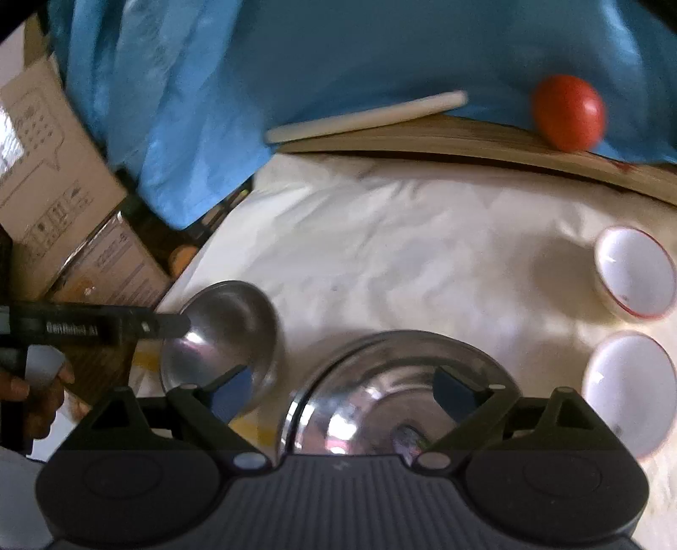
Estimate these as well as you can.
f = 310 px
pale rod visible? Answer yes or no. -> Yes.
How far off is the wooden board at <465, 140> from whoever took this picture? -> Maybe 10.0 inches.
Find a red tomato and give the pixel. -> <567, 112>
Give me the range from the camera to the paper-covered table at <381, 253>. -> Somewhere near 11.8 inches.
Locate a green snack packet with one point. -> I don't see a green snack packet.
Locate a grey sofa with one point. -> The camera can't see the grey sofa from here.
